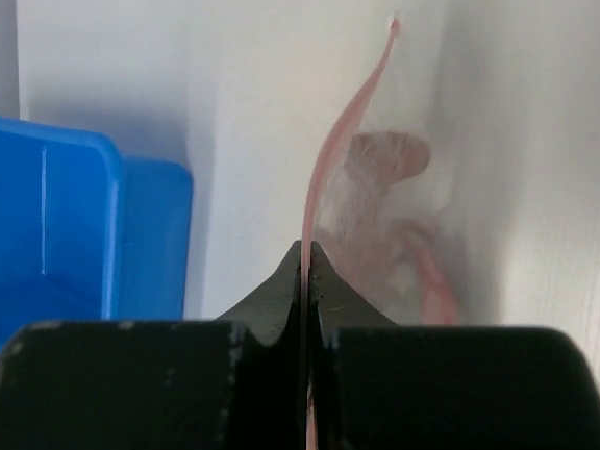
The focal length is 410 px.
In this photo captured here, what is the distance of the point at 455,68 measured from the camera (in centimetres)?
33.5

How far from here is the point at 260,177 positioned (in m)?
0.448

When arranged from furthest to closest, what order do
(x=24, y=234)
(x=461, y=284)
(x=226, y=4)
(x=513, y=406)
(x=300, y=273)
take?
1. (x=24, y=234)
2. (x=226, y=4)
3. (x=461, y=284)
4. (x=300, y=273)
5. (x=513, y=406)

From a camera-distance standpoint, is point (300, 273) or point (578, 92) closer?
point (300, 273)

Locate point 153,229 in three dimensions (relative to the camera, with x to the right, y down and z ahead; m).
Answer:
(-0.158, 0.005, 0.443)

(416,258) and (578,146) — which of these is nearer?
(578,146)

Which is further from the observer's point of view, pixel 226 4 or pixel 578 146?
pixel 226 4

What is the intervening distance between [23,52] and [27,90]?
0.065 m

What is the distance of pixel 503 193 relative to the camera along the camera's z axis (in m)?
0.323

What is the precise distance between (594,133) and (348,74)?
0.209 m

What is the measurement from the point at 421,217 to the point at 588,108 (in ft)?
0.479

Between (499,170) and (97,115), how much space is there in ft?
1.785

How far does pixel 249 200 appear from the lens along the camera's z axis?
0.458 m

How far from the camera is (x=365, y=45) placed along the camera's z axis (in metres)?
0.375

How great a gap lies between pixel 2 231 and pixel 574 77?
757 millimetres

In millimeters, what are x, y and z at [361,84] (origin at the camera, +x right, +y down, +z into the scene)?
(58, -131, 379)

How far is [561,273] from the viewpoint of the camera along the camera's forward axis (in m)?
0.305

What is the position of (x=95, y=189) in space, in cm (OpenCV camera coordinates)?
(-30.1, -5.3, 59.9)

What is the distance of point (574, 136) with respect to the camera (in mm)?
295

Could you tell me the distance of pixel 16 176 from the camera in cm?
63.2

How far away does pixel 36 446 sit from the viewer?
3.0 centimetres

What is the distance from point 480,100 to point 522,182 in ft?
0.245

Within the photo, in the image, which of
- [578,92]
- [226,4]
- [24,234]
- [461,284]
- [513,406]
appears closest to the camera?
[513,406]
